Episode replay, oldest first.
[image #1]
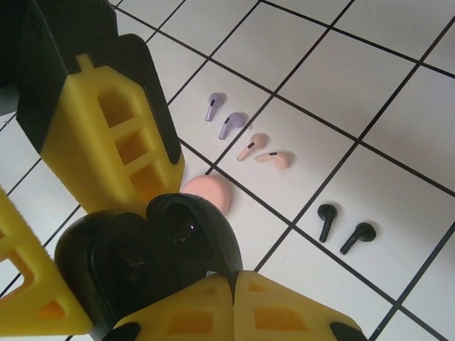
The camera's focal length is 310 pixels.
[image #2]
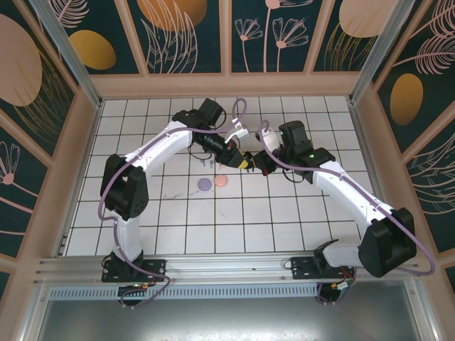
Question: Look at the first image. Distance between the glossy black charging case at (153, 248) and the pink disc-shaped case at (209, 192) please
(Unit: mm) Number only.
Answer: 201

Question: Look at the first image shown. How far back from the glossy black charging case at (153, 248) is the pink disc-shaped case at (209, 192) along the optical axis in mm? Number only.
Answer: 201

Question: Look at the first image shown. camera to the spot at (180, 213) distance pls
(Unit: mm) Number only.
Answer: 85

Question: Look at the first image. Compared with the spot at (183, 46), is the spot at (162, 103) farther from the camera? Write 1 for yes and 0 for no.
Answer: 0

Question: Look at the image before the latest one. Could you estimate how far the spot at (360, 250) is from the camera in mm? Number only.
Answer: 250

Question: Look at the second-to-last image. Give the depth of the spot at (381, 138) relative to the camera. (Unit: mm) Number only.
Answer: 278

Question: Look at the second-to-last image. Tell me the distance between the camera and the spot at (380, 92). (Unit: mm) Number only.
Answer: 295

